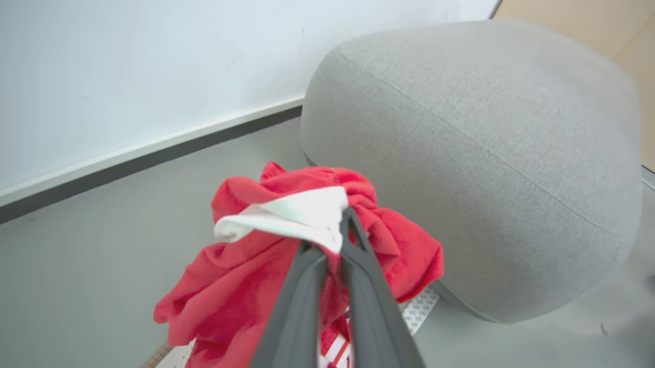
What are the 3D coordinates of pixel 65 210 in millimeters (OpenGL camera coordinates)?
(-530, -30, -474)

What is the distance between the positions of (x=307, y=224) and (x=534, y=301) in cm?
41.3

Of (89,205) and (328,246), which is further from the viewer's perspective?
(89,205)

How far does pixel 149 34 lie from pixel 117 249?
0.40m

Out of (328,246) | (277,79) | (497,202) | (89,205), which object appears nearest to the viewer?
(328,246)

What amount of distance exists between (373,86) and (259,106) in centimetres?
40.2

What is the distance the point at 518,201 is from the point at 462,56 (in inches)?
10.55

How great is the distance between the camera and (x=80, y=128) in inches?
17.09

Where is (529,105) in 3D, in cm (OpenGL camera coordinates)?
(29.5, 13.4, -35.3)

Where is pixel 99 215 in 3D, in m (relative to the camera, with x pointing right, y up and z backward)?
(-0.462, -0.040, -0.484)

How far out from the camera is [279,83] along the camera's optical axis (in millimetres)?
682

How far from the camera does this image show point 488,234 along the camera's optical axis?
0.33 meters

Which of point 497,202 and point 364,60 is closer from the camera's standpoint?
point 497,202

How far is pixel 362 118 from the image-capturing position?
40.7 cm

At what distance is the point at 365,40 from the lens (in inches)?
17.17

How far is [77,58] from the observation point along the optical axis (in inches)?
14.49

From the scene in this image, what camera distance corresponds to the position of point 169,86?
49.5 cm

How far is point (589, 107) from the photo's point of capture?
1.239ft

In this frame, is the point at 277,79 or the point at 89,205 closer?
the point at 89,205

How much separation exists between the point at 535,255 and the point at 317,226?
1.161 feet

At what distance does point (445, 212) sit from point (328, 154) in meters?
0.24

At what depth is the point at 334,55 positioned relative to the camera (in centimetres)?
43.4

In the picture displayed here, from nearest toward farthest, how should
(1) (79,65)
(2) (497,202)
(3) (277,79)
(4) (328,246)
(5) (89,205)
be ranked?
(4) (328,246) < (2) (497,202) < (1) (79,65) < (5) (89,205) < (3) (277,79)
